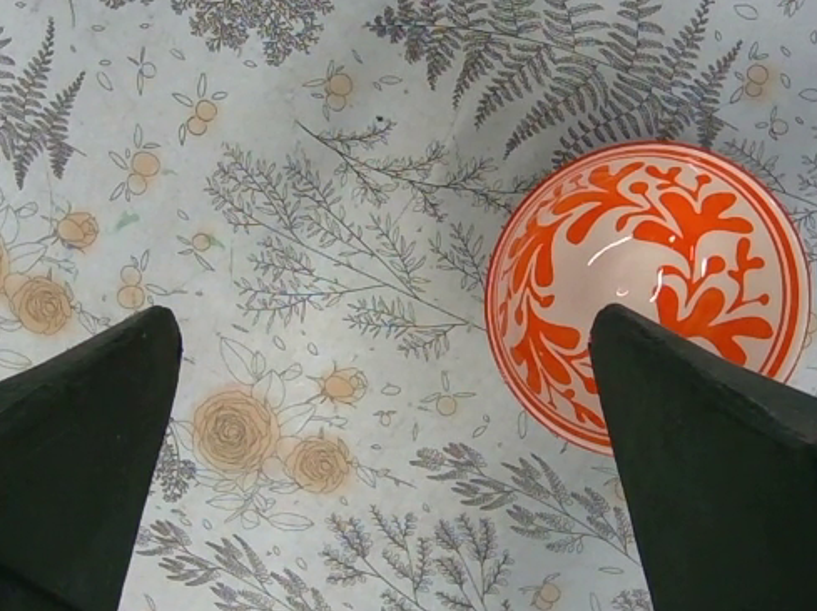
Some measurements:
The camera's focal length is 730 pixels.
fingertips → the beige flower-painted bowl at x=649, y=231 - 18.4 centimetres.
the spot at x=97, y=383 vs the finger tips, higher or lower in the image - Lower.
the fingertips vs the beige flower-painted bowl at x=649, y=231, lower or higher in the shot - Lower.
